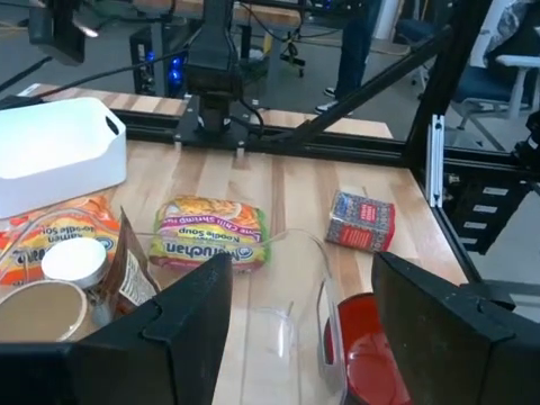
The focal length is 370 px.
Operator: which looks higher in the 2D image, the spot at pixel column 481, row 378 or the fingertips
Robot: The fingertips.
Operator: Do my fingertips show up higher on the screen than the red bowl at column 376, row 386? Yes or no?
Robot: Yes.
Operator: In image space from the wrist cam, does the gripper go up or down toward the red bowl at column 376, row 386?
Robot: Down.
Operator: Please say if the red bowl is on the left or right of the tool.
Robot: Right.
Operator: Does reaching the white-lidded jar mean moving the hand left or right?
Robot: Left.
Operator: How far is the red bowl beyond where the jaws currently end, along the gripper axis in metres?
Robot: 0.141 m.
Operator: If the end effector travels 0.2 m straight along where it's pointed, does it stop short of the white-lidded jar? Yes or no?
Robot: No.
